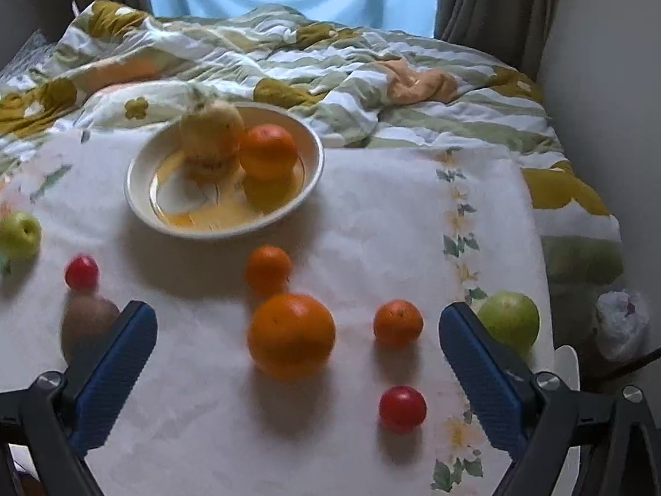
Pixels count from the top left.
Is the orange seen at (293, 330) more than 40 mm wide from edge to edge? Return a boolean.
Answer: true
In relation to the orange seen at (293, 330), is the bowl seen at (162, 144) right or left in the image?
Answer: left
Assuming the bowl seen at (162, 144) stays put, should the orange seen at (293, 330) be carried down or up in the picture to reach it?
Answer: up
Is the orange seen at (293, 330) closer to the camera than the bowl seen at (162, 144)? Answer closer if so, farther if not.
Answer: closer
